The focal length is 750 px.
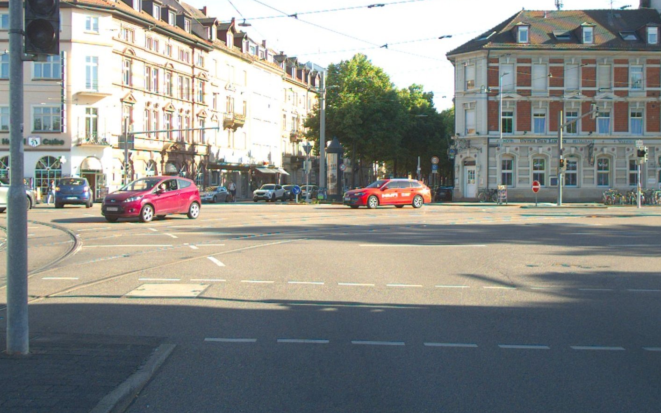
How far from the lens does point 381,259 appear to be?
13.9 metres

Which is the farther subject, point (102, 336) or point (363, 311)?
point (363, 311)

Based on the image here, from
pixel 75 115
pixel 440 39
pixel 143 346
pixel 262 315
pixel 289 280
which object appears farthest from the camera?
pixel 75 115

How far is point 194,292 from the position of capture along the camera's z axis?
9.47 m

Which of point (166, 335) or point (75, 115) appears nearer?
point (166, 335)

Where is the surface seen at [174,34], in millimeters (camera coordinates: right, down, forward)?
(-14087, -14827, 67645)

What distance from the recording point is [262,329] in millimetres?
7521

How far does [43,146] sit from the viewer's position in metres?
57.0

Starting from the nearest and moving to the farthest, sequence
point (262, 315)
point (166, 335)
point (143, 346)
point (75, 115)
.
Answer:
point (143, 346)
point (166, 335)
point (262, 315)
point (75, 115)

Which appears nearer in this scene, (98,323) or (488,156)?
(98,323)

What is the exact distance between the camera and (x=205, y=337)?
7152mm

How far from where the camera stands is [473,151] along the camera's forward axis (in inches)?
2298

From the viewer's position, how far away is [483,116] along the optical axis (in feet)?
189

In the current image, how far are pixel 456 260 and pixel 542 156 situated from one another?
1831 inches

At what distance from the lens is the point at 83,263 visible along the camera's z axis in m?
12.7

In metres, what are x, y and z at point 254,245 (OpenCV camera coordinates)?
(-1.64, 0.80, 16.24)

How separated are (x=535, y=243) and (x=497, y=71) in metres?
42.2

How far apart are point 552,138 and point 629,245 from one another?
41898mm

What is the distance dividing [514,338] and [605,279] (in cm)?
509

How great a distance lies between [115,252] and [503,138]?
46.7 m

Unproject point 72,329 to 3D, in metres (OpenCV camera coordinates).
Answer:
(-2.44, 1.11, 7.20)

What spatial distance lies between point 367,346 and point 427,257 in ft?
25.3

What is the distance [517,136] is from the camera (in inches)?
2267
